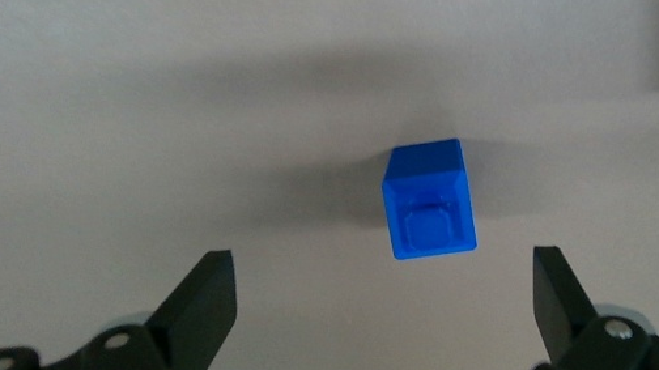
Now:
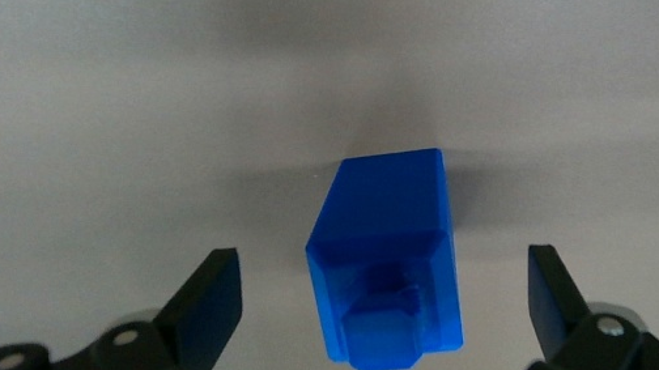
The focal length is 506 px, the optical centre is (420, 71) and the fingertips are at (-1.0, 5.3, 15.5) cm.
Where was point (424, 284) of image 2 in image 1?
[452, 203]
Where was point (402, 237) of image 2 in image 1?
[439, 175]
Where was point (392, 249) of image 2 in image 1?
[434, 181]
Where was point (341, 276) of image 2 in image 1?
[403, 198]
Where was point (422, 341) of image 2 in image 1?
[452, 240]
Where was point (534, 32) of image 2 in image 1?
[517, 60]
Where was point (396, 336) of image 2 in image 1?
[438, 229]
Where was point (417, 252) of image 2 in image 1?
[448, 183]
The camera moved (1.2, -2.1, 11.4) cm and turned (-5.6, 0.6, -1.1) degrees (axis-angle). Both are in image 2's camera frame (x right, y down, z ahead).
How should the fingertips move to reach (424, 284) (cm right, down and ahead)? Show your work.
Match in image 1: (452, 203)
Lens distortion: small
Corrected for the turn = (452, 203) rotated by (5.6, -0.6, 1.1) degrees = (444, 152)
Disparity in y = 152 - 284 = -132 px
Pixels from centre = 152 - 71 = 81 px
Depth = (focal length · move down - pixels from centre · move ahead) / disparity = (506 · (-2.1) - 81 · 11.4) / (-132) = (-1062.6 - 923.4) / (-132) = -1986 / (-132) = 15.0 cm
Right of the camera = (x - centre x) · depth / focal length = (424 - 420) · 15.0 / 506 = 0.1 cm
Down from the camera = (y - centre y) · depth / focal length = (284 - 71) · 15.0 / 506 = 6.3 cm
From the fingertips = (right, down, depth) - fingertips = (0.1, 6.3, 15.0) - (-1.0, 5.3, 15.5) = (1.1, 1.0, -0.5) cm
Would closing now pinch that exact spot? yes
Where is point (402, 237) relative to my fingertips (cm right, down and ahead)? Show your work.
Match in image 1: (439, 175)
Lens distortion: small
Corrected for the turn = (439, 175) rotated by (5.6, -0.6, 1.1) degrees = (432, 125)
Disparity in y = 125 - 237 = -112 px
Pixels from centre = 125 - 71 = 54 px
Depth = (focal length · move down - pixels from centre · move ahead) / disparity = (506 · (-2.1) - 54 · 11.4) / (-112) = (-1062.6 - 615.6) / (-112) = -1678.2 / (-112) = 15.0 cm
Right of the camera = (x - centre x) · depth / focal length = (402 - 420) · 15.0 / 506 = -0.5 cm
Down from the camera = (y - centre y) · depth / focal length = (237 - 71) · 15.0 / 506 = 4.9 cm
From the fingertips = (right, down, depth) - fingertips = (-0.5, 4.9, 15.0) - (-1.0, 5.3, 15.5) = (0.5, -0.4, -0.5) cm
Would closing now pinch that exact spot? yes
